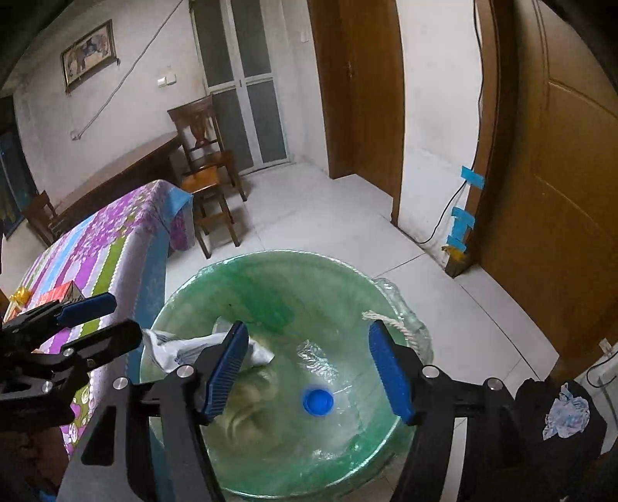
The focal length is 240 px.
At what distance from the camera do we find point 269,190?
200.6 centimetres

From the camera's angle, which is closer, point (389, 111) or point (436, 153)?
point (436, 153)

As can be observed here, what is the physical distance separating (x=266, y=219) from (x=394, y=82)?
4.276 ft

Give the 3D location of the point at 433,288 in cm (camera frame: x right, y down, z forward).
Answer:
(62.5, 13.3, 106.2)

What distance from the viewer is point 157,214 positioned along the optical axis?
47.7 cm

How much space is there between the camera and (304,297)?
27.0cm

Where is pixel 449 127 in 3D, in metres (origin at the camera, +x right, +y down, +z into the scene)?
(0.591, -0.563, 0.741)

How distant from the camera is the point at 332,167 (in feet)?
6.395

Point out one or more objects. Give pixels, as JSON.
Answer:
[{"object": "blue cap", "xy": [318, 402]}]

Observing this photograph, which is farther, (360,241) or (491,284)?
(360,241)

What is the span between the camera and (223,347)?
0.090 metres

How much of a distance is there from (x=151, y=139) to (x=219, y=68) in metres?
0.906

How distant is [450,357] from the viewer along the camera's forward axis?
805 millimetres

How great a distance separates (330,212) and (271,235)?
1.471 ft

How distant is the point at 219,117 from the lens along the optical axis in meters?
1.851

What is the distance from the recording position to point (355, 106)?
1.554 metres

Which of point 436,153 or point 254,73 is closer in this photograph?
point 436,153

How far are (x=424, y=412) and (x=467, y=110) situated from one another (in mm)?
1022
